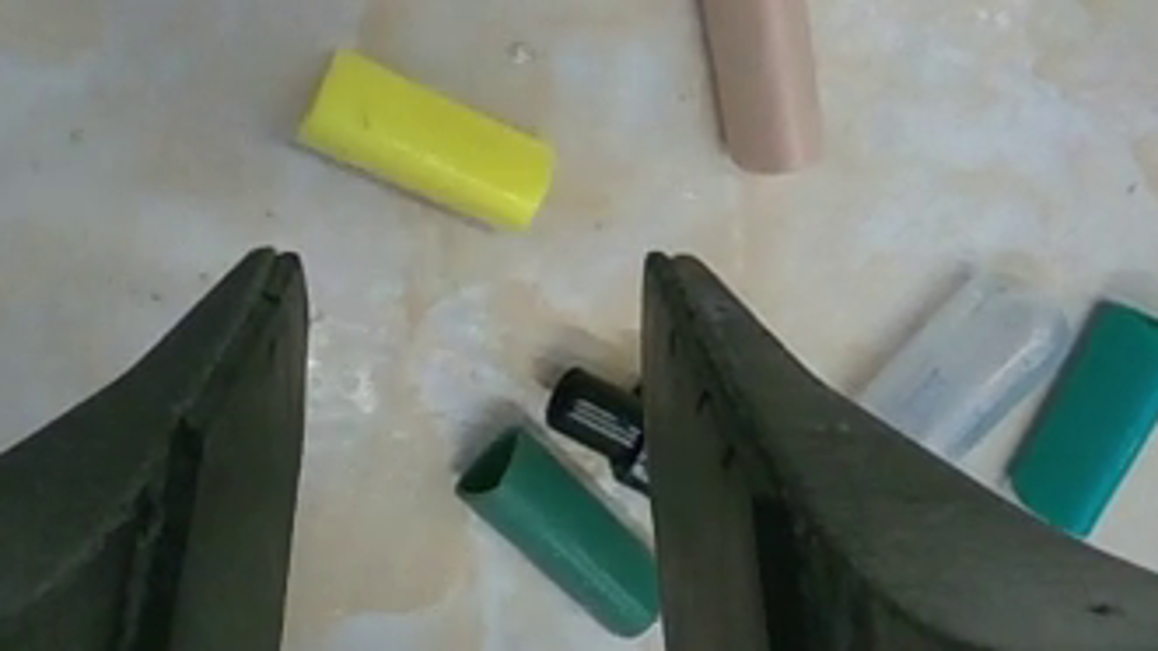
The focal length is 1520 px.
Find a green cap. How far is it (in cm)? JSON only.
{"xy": [561, 530], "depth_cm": 19.7}
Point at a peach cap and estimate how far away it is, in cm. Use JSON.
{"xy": [757, 43], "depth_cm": 18.3}
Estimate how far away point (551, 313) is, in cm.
20.0
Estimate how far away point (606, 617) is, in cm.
20.2
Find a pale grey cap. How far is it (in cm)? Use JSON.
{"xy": [963, 365], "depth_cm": 19.8}
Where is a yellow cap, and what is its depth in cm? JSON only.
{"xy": [428, 141], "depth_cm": 18.5}
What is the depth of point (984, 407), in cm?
19.8
